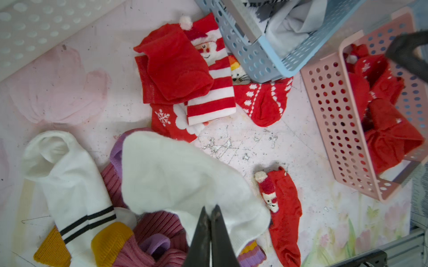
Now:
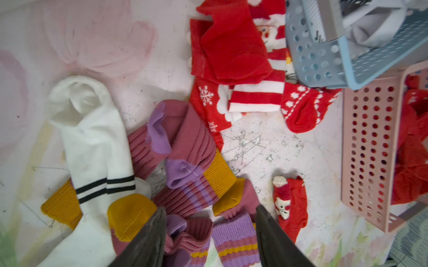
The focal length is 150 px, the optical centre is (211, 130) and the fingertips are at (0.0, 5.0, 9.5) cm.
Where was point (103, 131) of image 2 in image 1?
[75, 173]
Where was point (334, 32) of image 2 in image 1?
[253, 35]
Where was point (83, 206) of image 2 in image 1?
[69, 246]
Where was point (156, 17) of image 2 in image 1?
[105, 64]
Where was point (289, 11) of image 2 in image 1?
[221, 25]
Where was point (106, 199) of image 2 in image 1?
[90, 234]
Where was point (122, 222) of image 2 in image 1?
[100, 252]
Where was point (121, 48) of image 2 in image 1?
[80, 98]
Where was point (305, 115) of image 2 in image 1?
[266, 109]
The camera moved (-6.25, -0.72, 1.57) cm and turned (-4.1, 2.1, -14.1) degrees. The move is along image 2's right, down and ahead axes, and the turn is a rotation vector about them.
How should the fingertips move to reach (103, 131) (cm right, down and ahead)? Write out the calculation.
Same point in image 1: (75, 173)
Lens distortion: small
Corrected for the turn = (75, 173) rotated by (4.1, -2.1, 14.1) degrees = (61, 127)
Shift in x = 61 - 103 = -42 px
Pixels from centre = 61 - 211 = -150 px
Depth = (focal length · move right - pixels from centre · move ahead) / shift = (150 · (-6.25) - (-150) · 1.57) / (-42) = (-937.5 - (-235.5)) / (-42) = -702 / (-42) = 16.7 cm
Right of the camera = (x - centre x) · depth / focal length = (103 - 211) · 16.7 / 150 = -12.0 cm
Down from the camera = (y - centre y) · depth / focal length = (131 - 130) · 16.7 / 150 = 0.1 cm
From the fingertips = (right, down, depth) - fingertips = (-12.0, 0.1, 16.7) - (0.0, 5.0, 9.5) = (-12.0, -4.9, 7.2) cm
Between the fingers? no
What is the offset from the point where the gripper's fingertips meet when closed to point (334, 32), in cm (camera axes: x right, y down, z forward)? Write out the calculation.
Same point in image 1: (253, 35)
Lens distortion: small
Corrected for the turn = (253, 35) rotated by (4.1, -2.1, 14.1) degrees = (273, 34)
Shift in x = 273 - 334 = -61 px
Pixels from centre = 273 - 211 = 62 px
Depth = (focal length · move right - pixels from centre · move ahead) / shift = (150 · (-6.25) - 62 · 1.57) / (-61) = (-937.5 - 97.34) / (-61) = -1034.84 / (-61) = 17.0 cm
Right of the camera ≈ 14.1 cm
Down from the camera ≈ -10.4 cm
From the fingertips = (right, down, depth) - fingertips = (14.1, -10.4, 17.0) - (0.0, 5.0, 9.5) = (14.1, -15.4, 7.5) cm
Between the fingers? no
